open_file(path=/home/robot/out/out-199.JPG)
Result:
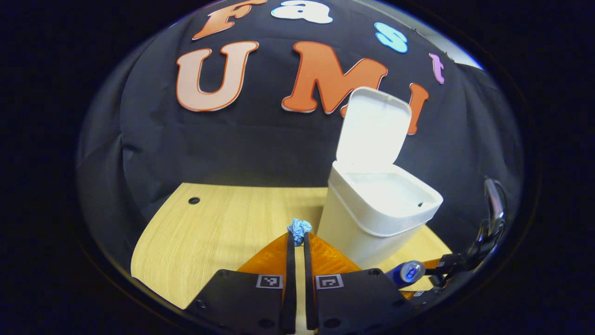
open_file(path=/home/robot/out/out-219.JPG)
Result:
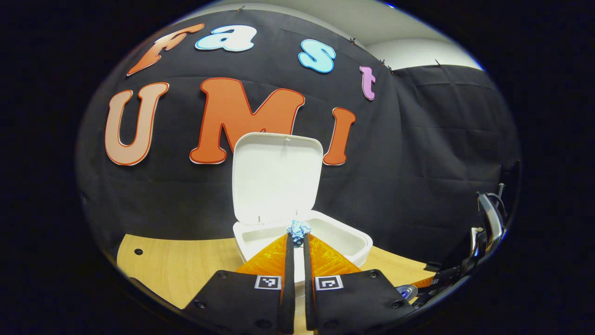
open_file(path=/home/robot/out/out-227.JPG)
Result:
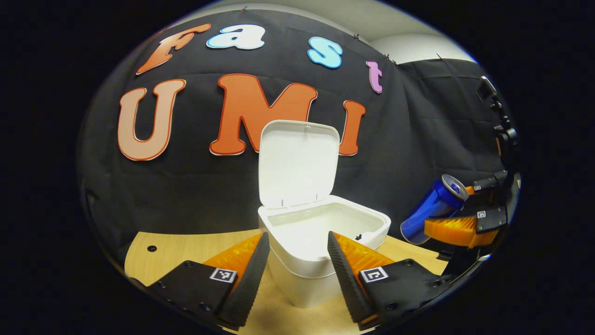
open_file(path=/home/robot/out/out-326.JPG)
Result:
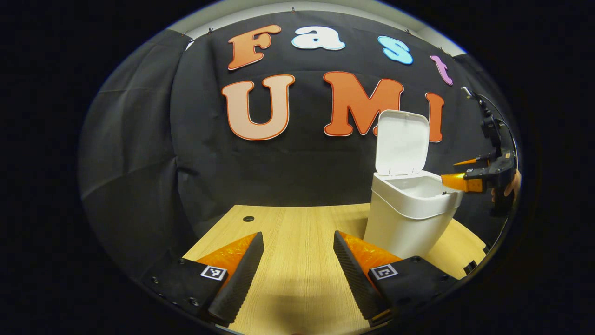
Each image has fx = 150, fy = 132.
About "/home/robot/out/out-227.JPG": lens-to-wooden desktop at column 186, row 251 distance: 340 millimeters
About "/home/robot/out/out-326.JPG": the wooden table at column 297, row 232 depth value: 503 millimeters
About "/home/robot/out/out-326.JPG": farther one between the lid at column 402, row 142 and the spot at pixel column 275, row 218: the spot at pixel column 275, row 218
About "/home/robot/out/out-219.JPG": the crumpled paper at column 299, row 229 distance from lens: 139 millimeters
